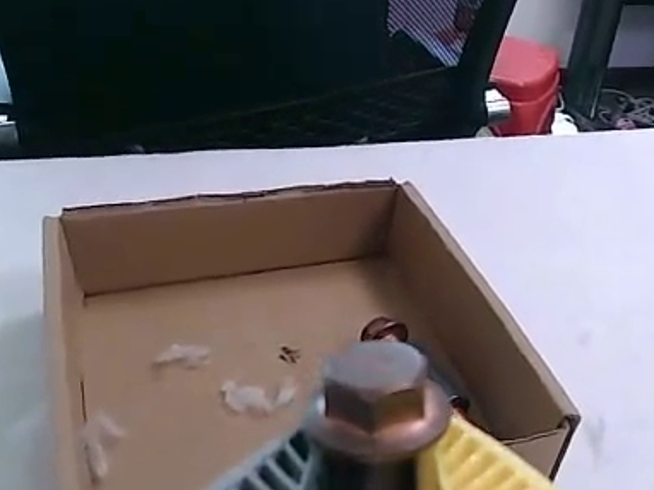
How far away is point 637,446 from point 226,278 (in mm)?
186

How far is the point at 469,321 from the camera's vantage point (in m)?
0.292

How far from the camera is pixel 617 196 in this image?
42.6cm

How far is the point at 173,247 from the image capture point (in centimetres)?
34.3

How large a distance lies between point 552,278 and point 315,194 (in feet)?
0.390

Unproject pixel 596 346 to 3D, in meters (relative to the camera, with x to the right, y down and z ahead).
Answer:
(0.115, 0.044, 0.321)

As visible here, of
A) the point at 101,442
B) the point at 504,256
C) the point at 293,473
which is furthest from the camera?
the point at 504,256

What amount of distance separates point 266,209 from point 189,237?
0.036 meters

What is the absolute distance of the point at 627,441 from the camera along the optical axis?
278mm

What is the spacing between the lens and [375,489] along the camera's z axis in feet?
0.375

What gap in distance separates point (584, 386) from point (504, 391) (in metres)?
0.050

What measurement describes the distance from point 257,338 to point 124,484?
0.082 m

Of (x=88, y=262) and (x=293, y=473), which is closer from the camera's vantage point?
(x=293, y=473)

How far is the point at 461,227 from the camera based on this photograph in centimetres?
39.6

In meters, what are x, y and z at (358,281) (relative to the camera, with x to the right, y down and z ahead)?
(0.014, 0.017, 0.352)

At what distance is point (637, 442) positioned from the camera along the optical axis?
0.910 feet

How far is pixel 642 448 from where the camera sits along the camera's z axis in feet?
0.905

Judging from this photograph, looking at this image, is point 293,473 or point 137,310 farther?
point 137,310

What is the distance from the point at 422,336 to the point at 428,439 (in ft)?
0.697

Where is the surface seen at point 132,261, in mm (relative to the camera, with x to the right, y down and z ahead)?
(-82, 7, 341)

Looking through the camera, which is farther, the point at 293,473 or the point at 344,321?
the point at 344,321

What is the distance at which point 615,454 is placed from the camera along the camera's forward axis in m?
0.273

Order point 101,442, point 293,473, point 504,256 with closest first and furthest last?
point 293,473 < point 101,442 < point 504,256
